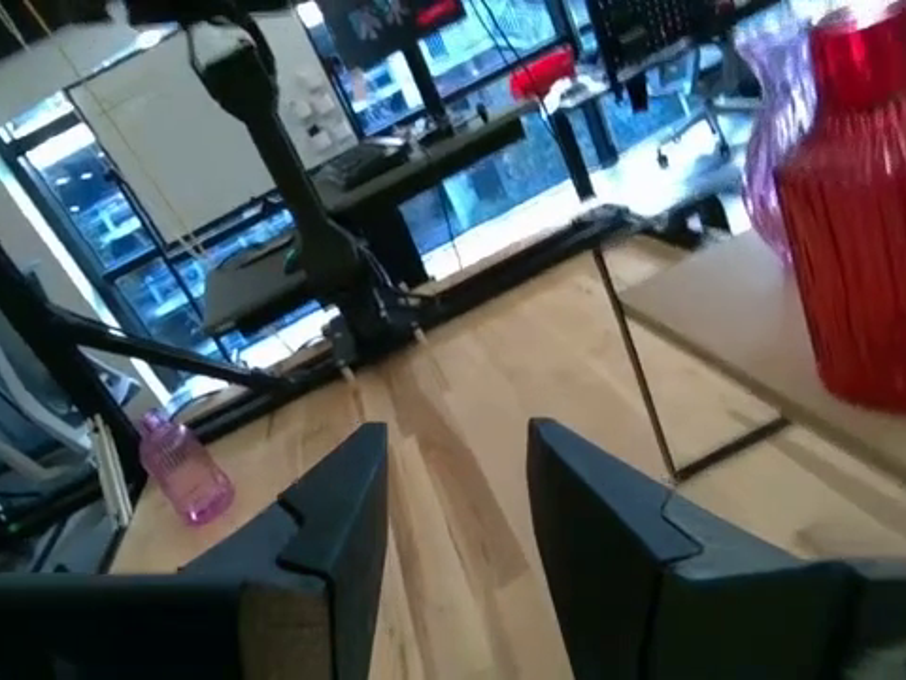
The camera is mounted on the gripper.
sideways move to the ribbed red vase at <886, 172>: 5 inches to the right
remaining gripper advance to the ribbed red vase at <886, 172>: 3 inches
